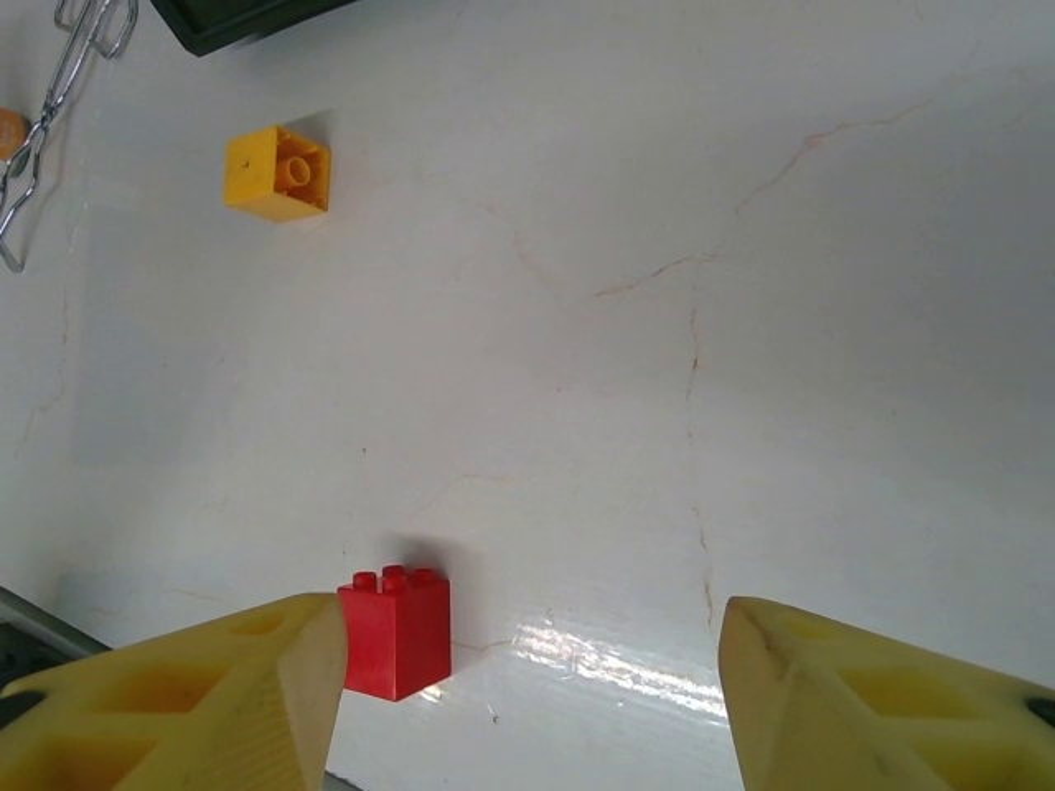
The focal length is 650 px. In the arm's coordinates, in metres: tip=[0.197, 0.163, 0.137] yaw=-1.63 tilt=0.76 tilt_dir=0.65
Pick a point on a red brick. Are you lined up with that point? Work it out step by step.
Red brick: at (396, 631)
Where the gripper would land, going straight down: (747, 534)
Offset right in the image ≈ -0.118 m
Offset up in the image ≈ -0.040 m
Image right, in the arm's axes = (cos(yaw), sin(yaw)) = (cos(-1.63), sin(-1.63)) = (-0.059, -0.998)
Image up, in the arm's axes = (-sin(yaw), cos(yaw)) = (0.998, -0.059)
Move = offset right × image right + offset up × image up = -0.118 × (-0.059, -0.998) + (-0.040) × (0.998, -0.059) = (-0.033, 0.120) m
New position = tip + move = (0.197, 0.163) + (-0.033, 0.120) = (0.164, 0.283) m
Distance to move = √((-0.033)² + 0.120²) = 0.124 m
Lined up (within 0.02 m)? 0.124 ≥ 0.02, so no
